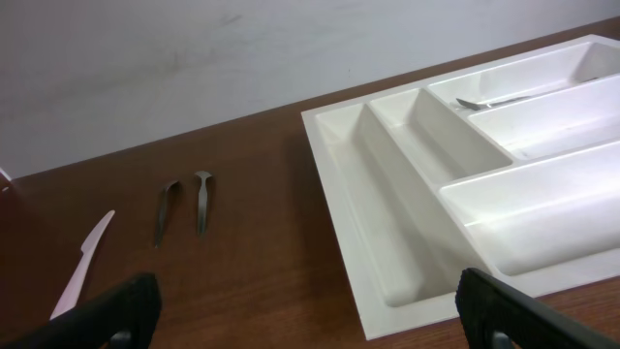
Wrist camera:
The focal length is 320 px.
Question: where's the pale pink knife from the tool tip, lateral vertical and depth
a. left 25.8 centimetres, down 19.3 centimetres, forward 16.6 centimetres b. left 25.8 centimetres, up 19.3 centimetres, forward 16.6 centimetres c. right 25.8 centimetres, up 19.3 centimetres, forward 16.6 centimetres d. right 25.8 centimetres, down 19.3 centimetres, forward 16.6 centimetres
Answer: a

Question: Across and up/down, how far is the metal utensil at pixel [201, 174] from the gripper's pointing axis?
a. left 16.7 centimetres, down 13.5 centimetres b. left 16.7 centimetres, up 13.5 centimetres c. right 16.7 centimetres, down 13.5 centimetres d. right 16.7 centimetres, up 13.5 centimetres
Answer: a

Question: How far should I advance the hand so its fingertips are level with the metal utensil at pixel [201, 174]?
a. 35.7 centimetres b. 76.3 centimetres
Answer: a

